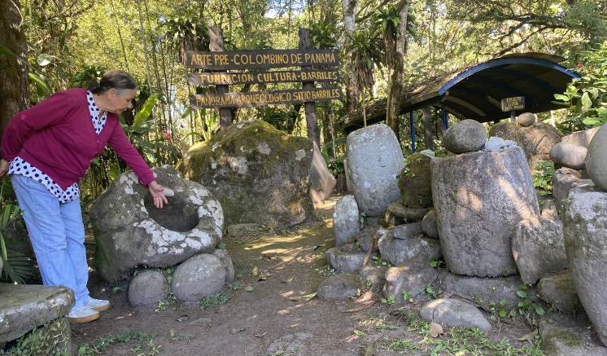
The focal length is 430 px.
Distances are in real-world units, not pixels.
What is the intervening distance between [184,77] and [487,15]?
936 cm

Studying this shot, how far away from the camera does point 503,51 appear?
12418 mm

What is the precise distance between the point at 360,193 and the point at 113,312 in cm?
277

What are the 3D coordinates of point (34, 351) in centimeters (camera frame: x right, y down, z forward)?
(-148, 95, 238)

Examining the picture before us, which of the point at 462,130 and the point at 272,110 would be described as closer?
the point at 462,130

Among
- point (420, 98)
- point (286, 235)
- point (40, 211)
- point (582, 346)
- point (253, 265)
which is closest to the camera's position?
point (582, 346)

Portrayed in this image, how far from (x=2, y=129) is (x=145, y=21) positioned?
9.69 metres

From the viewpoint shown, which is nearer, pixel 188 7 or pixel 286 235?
pixel 286 235

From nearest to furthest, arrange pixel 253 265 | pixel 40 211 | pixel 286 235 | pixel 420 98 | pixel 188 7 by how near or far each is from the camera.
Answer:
pixel 40 211, pixel 253 265, pixel 286 235, pixel 420 98, pixel 188 7

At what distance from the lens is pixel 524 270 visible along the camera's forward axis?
3.05 metres

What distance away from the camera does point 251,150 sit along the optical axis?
6.40 meters

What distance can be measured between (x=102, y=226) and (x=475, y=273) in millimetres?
3157

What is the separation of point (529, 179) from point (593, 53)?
4975 millimetres

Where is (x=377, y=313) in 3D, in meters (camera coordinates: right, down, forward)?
(0.58, 1.06, 3.39)

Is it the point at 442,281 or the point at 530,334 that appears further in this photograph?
the point at 442,281

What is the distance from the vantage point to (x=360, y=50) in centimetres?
1030

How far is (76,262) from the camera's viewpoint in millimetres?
3355

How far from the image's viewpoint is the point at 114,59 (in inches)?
516

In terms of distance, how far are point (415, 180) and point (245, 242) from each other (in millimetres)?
2528

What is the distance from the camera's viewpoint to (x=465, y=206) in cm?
328

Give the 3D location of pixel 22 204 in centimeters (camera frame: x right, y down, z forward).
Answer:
(-201, 19, 310)

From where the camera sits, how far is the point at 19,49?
459cm

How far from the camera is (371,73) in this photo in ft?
34.6
